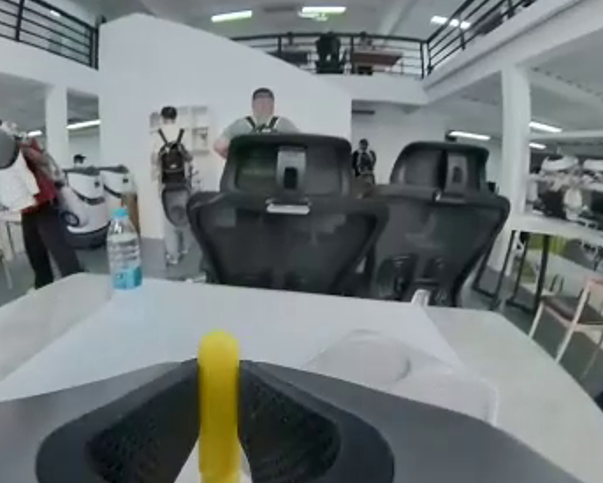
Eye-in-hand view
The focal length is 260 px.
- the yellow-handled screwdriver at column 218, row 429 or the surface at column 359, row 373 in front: The yellow-handled screwdriver at column 218, row 429.
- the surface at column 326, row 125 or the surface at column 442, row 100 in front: The surface at column 326, row 125.
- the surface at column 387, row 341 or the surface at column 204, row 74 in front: The surface at column 387, row 341.
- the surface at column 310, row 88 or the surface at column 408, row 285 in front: The surface at column 408, row 285.
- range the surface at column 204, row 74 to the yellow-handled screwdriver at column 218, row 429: 4.09 m.
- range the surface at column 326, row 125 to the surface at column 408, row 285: 2.92 m.
